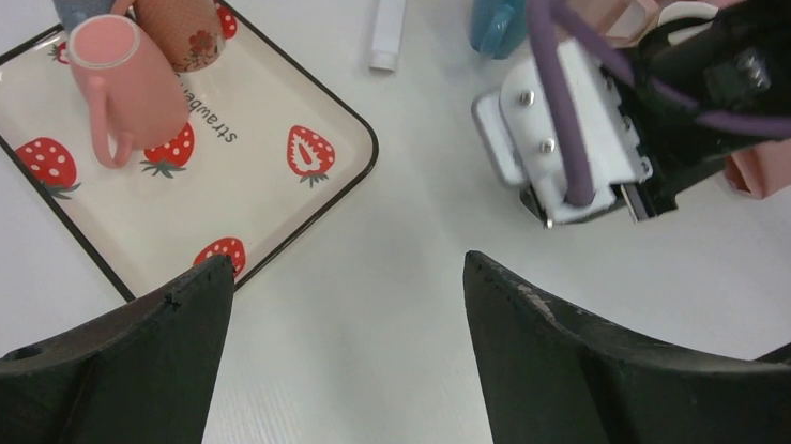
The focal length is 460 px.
**Question:** Moving the pink mug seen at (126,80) which way, right or left, would make it less off-centre in the picture?
**Answer:** right

**Question:** Which half of the photo should I crop off to keep the pink mug, right or left?
**Answer:** right

